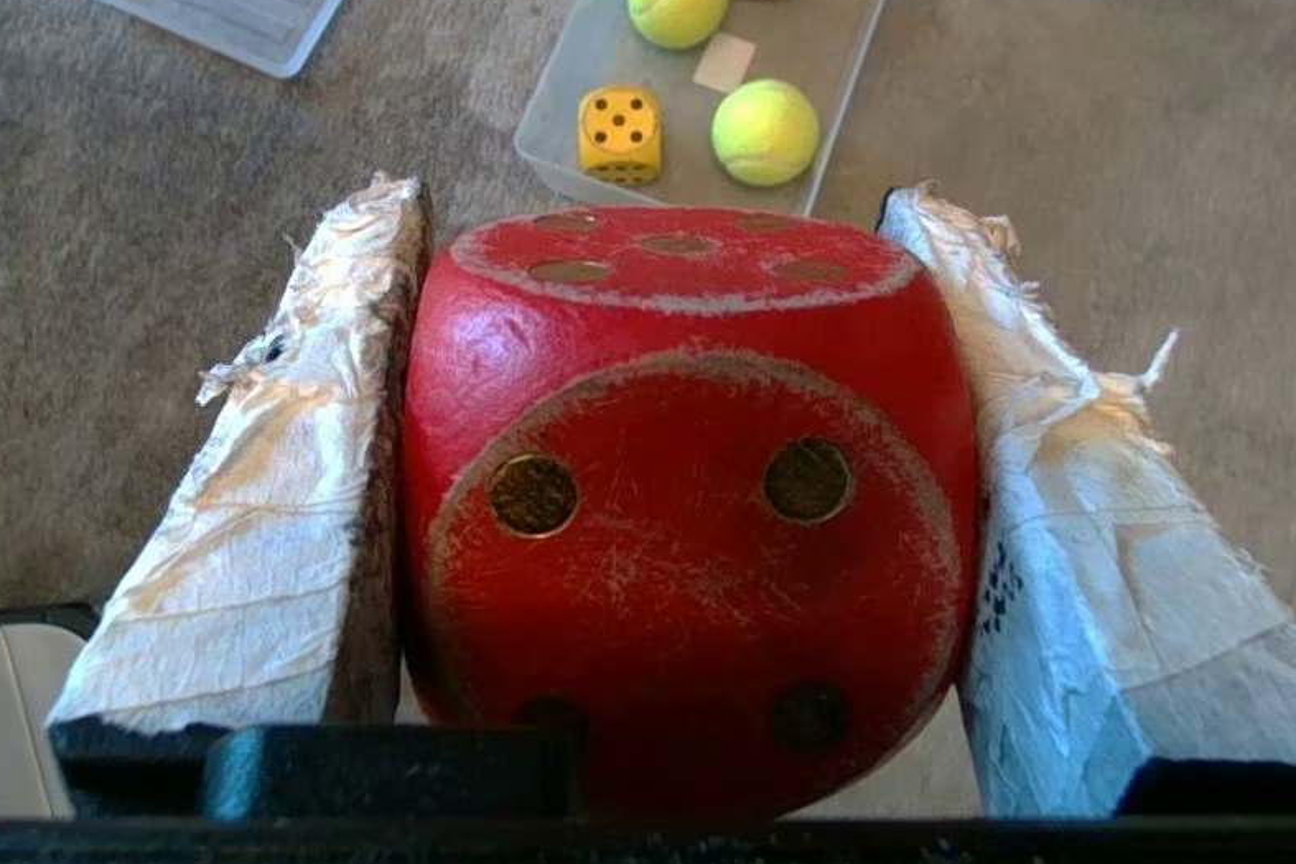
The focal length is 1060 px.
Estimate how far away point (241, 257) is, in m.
0.723
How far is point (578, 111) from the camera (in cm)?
72.3
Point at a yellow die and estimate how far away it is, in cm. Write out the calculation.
Pixel: (618, 112)
Edge pixels: (578, 136), (661, 136)
Size in pixels = 661 - 578 = 83 px
True size ≈ 5.2 cm
Distance = focal length * true size / size in pixels = 1060 * 5.2 / 83 = 66.4 cm
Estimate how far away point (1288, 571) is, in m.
0.627
